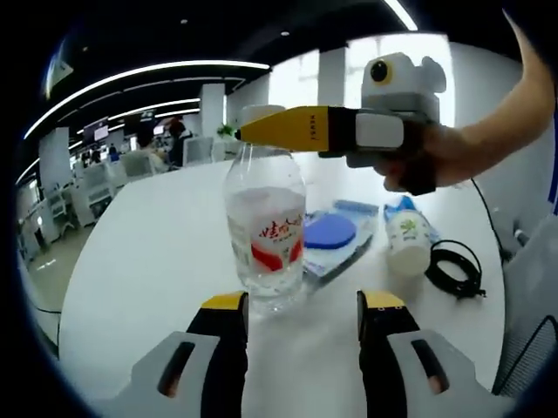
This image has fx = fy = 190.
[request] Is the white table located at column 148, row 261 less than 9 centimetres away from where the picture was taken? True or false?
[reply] False.
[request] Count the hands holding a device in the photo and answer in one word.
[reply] One
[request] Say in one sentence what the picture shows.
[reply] The picture shows a wide-angle view of a tabletop in an office, where a person holds a yellow-tipped gripper device beside a plastic bottle.
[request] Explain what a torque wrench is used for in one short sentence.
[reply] A torque wrench is used to tighten bolts or nuts to a specific torque.
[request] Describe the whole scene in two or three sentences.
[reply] A clear plastic bottle with a red and white label stands on a white table, with a blue round object, a small white bottle and a coiled black cable nearby. A hand on the right holds a gripper-like device with a yellow tip next to the top of the bottle, and two more yellow-tipped fingers reach in from the bottom. Behind the table is an office with chairs, people and long ceiling lights.
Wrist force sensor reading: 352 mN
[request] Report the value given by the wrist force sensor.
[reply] The wrist force sensor reads 352 mN.
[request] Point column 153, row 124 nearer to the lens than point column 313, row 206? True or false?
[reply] False.
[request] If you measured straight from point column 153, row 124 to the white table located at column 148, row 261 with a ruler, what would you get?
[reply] About 321 centimetres.
